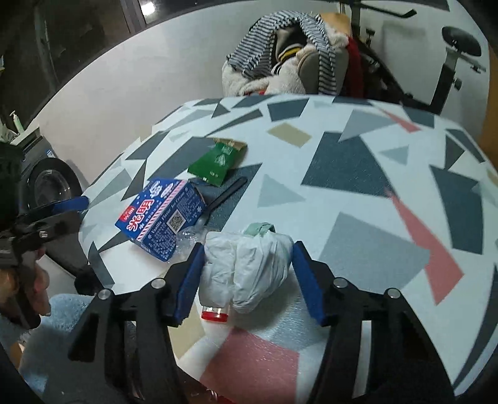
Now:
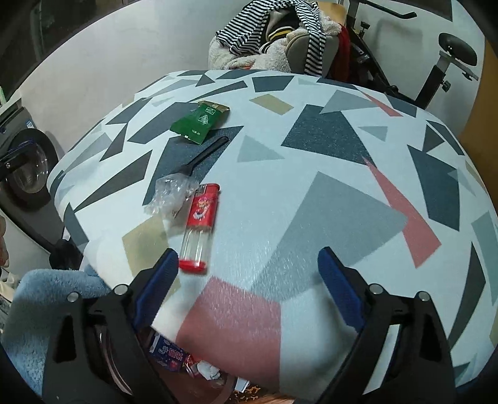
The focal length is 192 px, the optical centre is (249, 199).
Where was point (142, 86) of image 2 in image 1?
[159, 117]
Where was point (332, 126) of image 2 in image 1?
[352, 155]
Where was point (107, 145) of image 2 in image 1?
[128, 184]
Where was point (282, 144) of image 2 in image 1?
[302, 182]
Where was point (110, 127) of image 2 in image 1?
[129, 163]
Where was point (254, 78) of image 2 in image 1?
[269, 105]
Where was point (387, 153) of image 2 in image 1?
[409, 179]
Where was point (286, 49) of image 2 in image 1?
[298, 69]
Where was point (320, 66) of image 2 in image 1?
[333, 82]
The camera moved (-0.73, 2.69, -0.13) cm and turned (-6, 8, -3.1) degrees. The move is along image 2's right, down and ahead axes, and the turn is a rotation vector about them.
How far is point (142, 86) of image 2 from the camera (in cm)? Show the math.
Match in image 1: (159, 117)
Lens distortion: too large to triangulate
Depth ~ 86.8 cm
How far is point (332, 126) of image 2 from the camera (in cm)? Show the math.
Match in image 1: (352, 155)
Lens distortion: too large to triangulate
Depth ~ 24.7 cm
